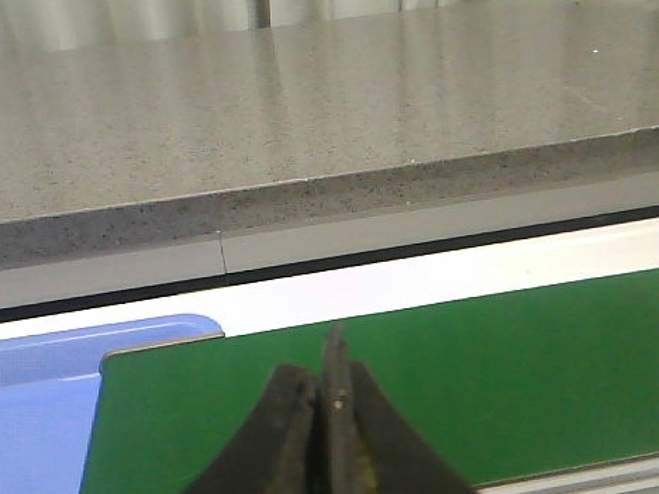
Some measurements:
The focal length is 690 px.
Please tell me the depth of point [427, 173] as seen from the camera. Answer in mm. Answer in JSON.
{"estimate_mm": 605}
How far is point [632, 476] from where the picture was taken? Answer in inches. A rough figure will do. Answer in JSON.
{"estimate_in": 13}
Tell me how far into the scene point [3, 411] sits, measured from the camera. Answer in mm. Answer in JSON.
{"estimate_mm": 500}
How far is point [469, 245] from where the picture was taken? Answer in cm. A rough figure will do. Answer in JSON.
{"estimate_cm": 65}
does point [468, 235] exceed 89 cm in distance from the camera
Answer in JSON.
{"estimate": false}
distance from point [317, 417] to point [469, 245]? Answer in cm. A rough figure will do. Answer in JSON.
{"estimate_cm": 57}
